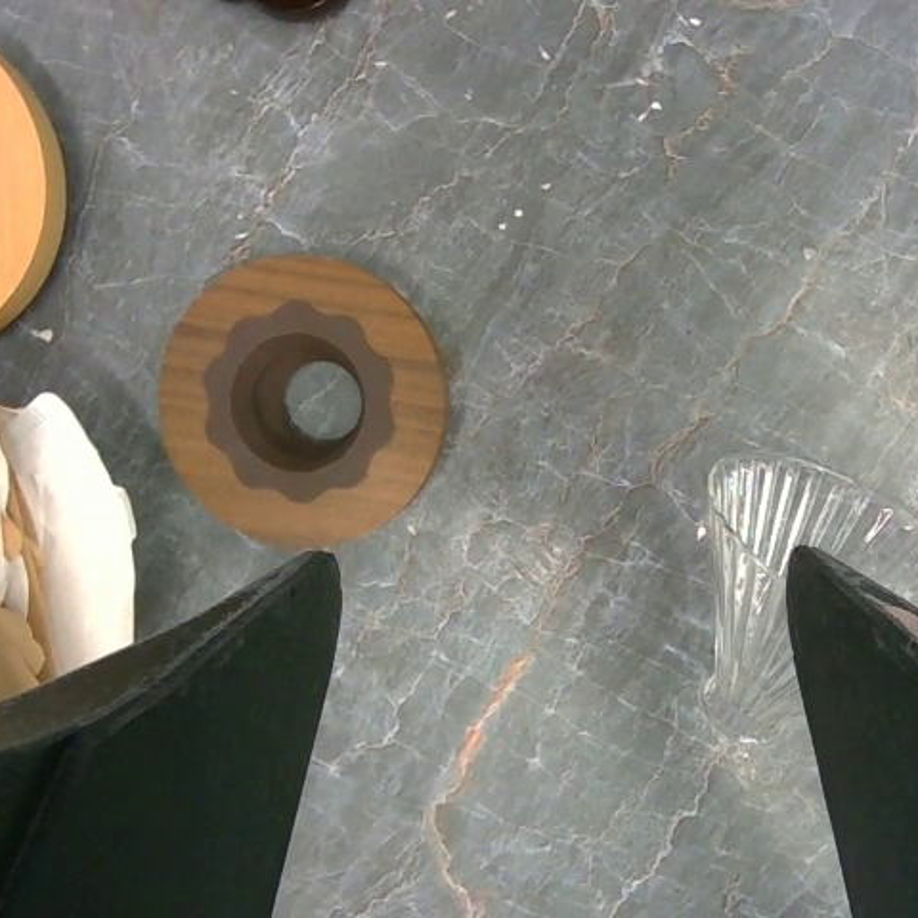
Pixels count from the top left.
- fingertip plane to the round wooden collar at column 301, row 310: 13.5 cm
- sideways offset of the round wooden collar at column 301, row 310 from fingertips: left: 8.7 cm
